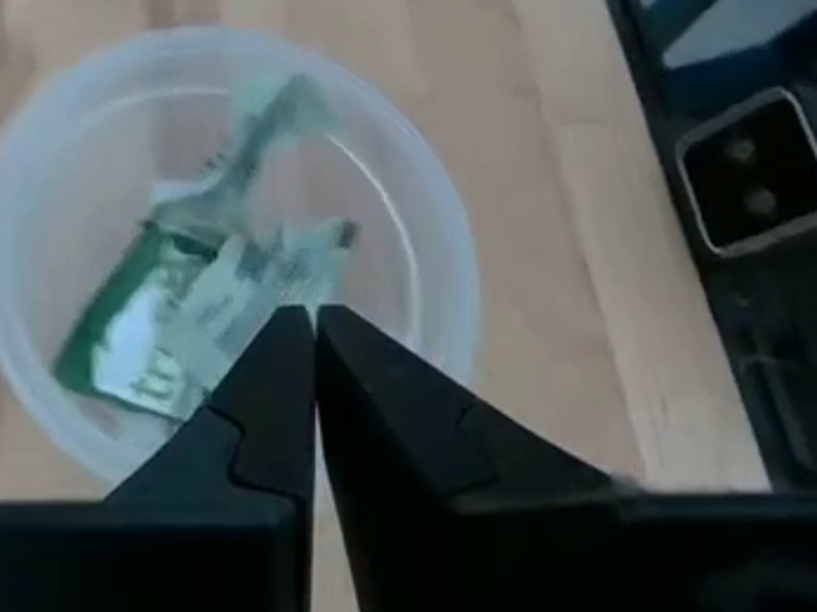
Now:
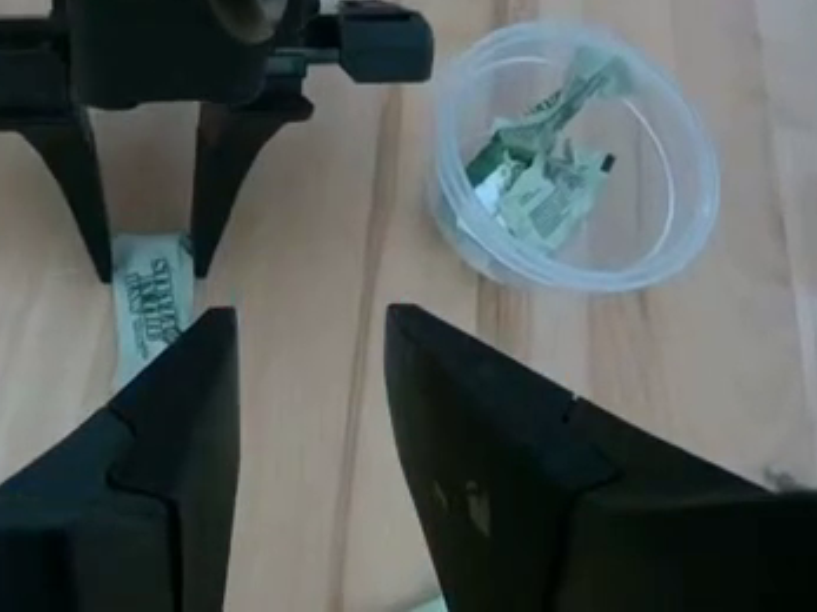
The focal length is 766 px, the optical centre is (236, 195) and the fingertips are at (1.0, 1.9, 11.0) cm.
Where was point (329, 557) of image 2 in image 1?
out of view
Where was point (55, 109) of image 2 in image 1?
out of view
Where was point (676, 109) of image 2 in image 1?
[393, 133]
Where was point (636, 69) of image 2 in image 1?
[328, 86]
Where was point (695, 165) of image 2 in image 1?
[434, 215]
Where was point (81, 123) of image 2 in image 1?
out of view
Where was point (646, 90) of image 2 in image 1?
[347, 114]
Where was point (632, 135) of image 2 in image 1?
[364, 179]
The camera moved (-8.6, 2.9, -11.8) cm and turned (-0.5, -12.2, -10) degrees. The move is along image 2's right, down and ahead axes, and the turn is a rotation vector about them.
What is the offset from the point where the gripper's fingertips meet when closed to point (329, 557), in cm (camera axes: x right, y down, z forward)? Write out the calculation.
Match in image 1: out of view, so can't triangulate
Estimated depth ≈ 25.0 cm
Right of the camera = (x − centre x) × depth ÷ focal length = (329 − 236) × 25.0 ÷ 766 = 3.0 cm
Down from the camera = (y − centre y) × depth ÷ focal length = (557 − 195) × 25.0 ÷ 766 = 11.8 cm
From the fingertips = (right, down, depth) − fingertips = (3.0, 11.8, 25.0) − (1.0, 1.9, 11.0) = (2.0, 9.9, 14.0) cm
Between the fingers? no
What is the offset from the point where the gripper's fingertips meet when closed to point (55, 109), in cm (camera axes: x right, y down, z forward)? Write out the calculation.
Match in image 1: out of view, so can't triangulate
Estimated depth ≈ 23.2 cm
Right of the camera = (x − centre x) × depth ÷ focal length = (55 − 236) × 23.2 ÷ 766 = -5.5 cm
Down from the camera = (y − centre y) × depth ÷ focal length = (109 − 195) × 23.2 ÷ 766 = -2.6 cm
From the fingertips = (right, down, depth) − fingertips = (-5.5, -2.6, 23.2) − (1.0, 1.9, 11.0) = (-6.5, -4.5, 12.2) cm
Between the fingers? no
